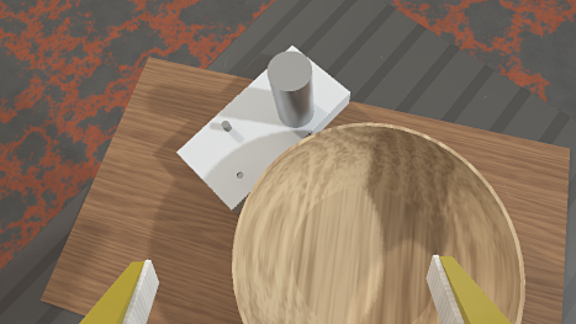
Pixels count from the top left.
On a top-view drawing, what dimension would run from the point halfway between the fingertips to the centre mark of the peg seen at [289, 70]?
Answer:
About 118 mm.
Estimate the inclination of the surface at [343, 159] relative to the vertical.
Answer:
About 38°.
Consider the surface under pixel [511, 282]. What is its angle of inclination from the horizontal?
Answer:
About 84°.
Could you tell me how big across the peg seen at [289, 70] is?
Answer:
About 29 mm.
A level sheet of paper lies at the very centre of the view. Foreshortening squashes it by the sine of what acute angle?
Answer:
About 74°.
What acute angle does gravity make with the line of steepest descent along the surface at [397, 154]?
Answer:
About 29°.
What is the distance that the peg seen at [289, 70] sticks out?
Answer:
About 65 mm.
